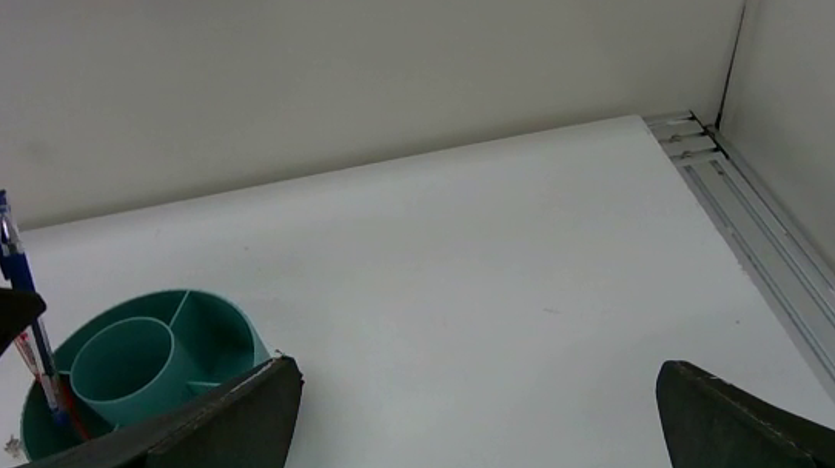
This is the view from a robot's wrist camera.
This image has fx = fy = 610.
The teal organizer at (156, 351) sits 0.328 meters from the gripper's fingertips.
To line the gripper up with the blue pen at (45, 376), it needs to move 0.272 meters to the left.
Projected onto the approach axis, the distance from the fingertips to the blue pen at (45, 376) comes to 0.123 meters.
